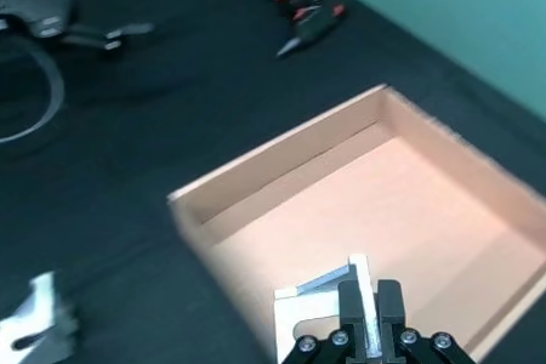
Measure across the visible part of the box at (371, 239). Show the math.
Physical size ~ 20.0 cm
Edge pixels: (268, 143), (489, 349)
Size in the image = sqrt((489 - 268)**2 + (349 - 143)**2) = 302 px
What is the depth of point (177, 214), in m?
0.324
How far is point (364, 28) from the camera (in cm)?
55.8
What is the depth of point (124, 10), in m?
0.552
